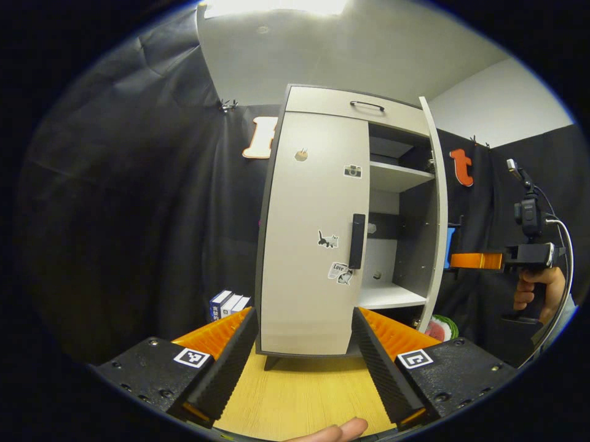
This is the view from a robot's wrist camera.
camera-to-point (328, 78) minus camera-to-shoe cabinet at (313, 245)? Use a full sentence.
Answer: Point (328, 78) is farther from the camera than the shoe cabinet at (313, 245) by 994 mm.
